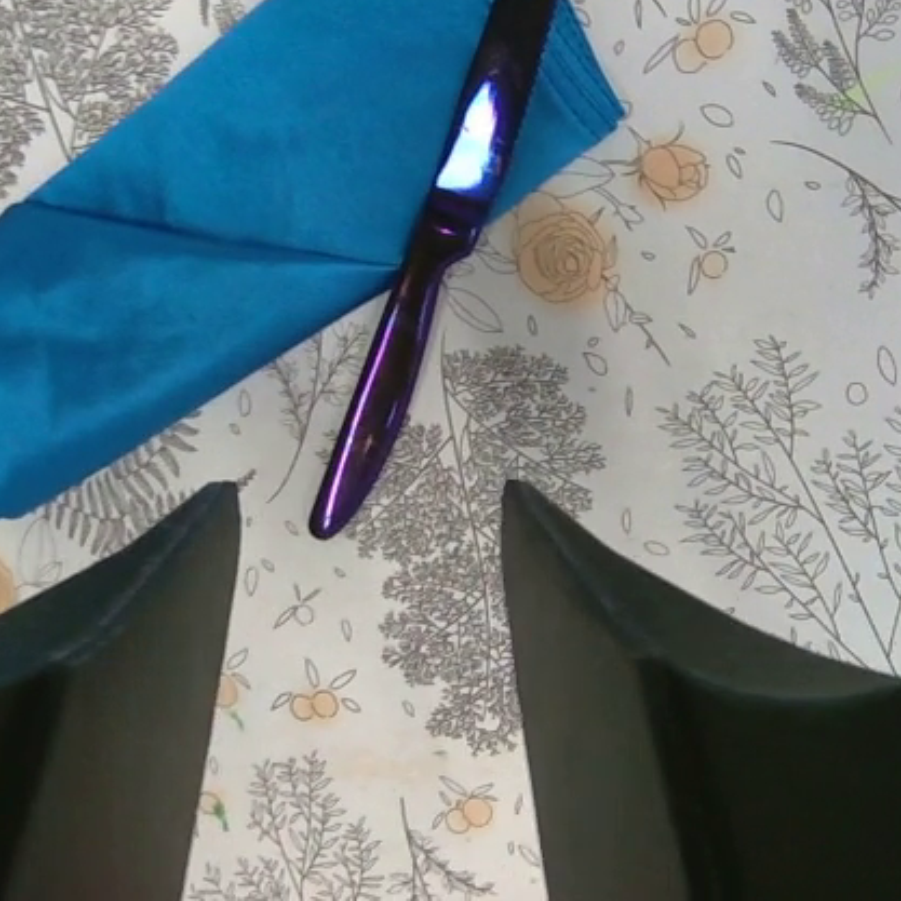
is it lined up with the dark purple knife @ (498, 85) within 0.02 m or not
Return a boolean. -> False
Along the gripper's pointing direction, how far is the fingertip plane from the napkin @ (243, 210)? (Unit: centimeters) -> 13 cm.
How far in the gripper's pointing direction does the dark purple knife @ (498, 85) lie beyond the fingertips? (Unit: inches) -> 5 in.
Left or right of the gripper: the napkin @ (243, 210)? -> Left.
